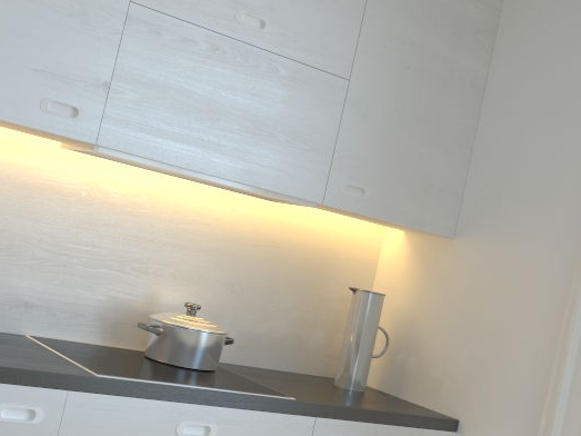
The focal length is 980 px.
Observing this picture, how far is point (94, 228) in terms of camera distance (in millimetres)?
3174

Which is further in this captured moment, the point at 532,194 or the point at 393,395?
the point at 393,395

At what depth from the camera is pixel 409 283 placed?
3.67 m

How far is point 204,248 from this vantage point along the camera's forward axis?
3.41m

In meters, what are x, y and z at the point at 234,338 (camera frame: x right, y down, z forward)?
(-0.20, 0.42, 3.51)

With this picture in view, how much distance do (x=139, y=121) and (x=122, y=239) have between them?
56 centimetres

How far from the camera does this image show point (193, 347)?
3.09m

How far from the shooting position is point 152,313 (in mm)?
3316

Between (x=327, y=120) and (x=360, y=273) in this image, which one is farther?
(x=360, y=273)

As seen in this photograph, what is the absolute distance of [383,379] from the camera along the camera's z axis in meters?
3.68

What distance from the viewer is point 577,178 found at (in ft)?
10.2

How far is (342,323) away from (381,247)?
33cm

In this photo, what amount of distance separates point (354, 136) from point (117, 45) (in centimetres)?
88

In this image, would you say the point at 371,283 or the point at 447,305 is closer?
the point at 447,305

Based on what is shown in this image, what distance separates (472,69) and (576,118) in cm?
48

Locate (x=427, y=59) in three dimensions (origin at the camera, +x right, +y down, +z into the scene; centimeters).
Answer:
(47, -55, 338)

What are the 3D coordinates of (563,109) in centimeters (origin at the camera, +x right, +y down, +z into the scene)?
(90, -36, 322)

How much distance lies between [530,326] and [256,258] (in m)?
0.98

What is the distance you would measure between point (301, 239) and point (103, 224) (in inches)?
30.7

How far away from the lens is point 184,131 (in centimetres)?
289

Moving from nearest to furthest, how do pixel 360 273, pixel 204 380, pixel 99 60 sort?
pixel 99 60 < pixel 204 380 < pixel 360 273

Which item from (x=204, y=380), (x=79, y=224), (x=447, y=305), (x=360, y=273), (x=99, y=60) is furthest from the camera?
(x=360, y=273)

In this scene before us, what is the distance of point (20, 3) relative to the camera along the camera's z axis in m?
2.58
